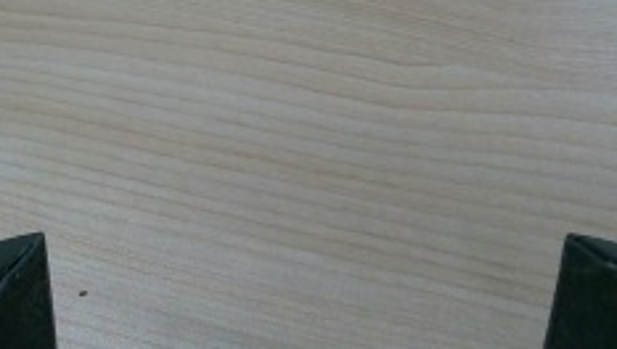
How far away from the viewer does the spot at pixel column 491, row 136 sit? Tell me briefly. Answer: 16.7 cm, roughly.
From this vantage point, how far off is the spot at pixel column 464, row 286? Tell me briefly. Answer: Its depth is about 13.8 cm.
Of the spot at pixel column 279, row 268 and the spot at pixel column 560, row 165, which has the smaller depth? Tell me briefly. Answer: I'd say the spot at pixel column 279, row 268.
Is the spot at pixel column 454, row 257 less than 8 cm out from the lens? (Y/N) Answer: N
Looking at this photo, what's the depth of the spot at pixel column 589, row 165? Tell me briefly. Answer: Estimated at 16.1 cm.
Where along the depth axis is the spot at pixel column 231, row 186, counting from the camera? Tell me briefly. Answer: Roughly 15.4 cm.
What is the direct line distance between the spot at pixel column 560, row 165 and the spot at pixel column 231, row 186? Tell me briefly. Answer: It's about 8.8 cm.
